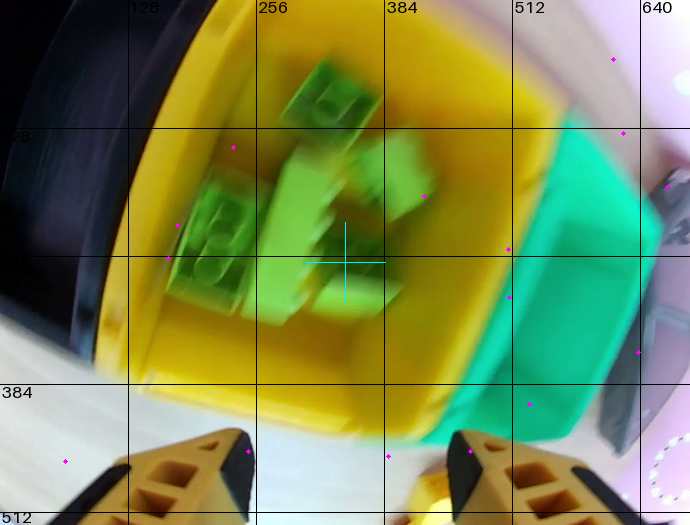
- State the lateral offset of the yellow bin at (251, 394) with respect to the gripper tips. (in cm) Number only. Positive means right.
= -4.3
